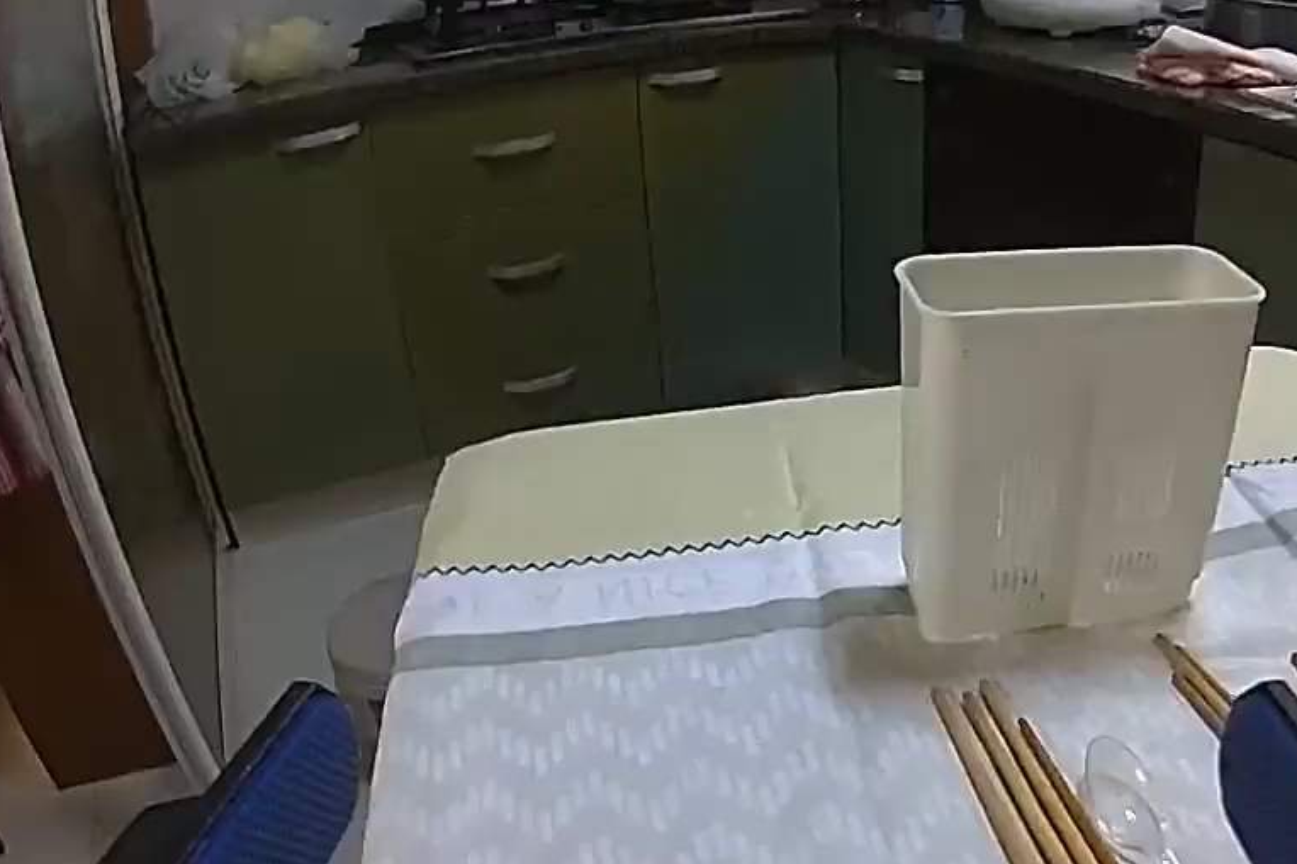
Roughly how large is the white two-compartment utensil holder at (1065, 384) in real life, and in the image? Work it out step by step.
True size ≈ 16.5 cm
Opposite edges: (1078, 250), (1088, 623)
Size in the image = √((1088 − 1078)² + (623 − 250)²) = 373 px
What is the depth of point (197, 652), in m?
1.276
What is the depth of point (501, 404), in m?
1.898
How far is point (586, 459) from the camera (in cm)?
60.7
